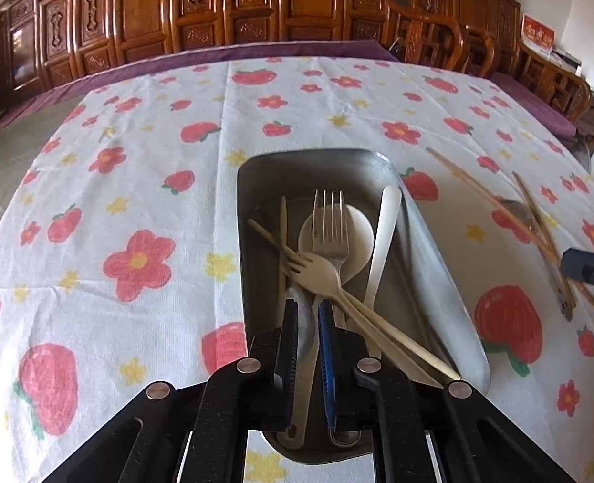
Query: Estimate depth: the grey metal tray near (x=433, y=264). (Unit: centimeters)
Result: 17.2
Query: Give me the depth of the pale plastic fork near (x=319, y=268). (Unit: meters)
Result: 0.186
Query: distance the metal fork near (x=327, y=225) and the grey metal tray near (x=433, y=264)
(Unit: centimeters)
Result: 8.2
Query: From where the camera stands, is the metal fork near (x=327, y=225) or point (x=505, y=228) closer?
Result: metal fork near (x=327, y=225)
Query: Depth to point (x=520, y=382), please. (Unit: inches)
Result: 6.3
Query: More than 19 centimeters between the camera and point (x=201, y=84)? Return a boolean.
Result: True
